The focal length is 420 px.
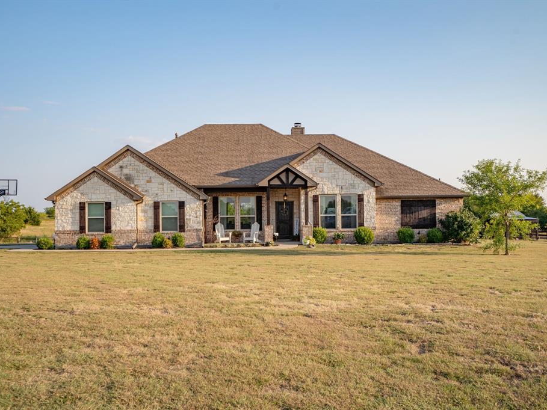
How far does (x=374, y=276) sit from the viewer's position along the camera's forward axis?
11.7m

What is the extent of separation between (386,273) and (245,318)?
21.3 feet

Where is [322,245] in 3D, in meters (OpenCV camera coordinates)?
(2.61, 2.18, 22.81)

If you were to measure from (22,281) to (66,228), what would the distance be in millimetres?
11808

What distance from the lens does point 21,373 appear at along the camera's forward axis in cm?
476

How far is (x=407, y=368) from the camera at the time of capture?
16.2 feet

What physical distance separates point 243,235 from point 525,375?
1986 cm

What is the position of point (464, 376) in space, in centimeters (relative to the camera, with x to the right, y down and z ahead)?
(212, 191, 475)

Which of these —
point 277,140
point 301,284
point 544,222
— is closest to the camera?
point 301,284

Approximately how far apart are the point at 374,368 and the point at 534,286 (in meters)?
7.16

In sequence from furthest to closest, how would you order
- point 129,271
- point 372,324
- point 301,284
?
1. point 129,271
2. point 301,284
3. point 372,324

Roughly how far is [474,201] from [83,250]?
62.7 feet

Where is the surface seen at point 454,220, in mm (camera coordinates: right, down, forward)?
(10394, 880, 24550)

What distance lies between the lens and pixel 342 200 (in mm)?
24736

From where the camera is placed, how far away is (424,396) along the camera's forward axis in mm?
4297

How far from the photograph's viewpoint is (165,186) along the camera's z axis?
2286cm

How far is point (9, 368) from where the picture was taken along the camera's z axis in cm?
492

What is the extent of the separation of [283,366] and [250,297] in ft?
12.5

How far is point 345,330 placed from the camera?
6.38 m

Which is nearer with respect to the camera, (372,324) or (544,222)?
(372,324)

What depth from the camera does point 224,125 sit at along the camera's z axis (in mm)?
29805

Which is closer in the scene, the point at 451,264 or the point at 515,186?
the point at 451,264

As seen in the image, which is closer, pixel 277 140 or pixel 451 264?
pixel 451 264
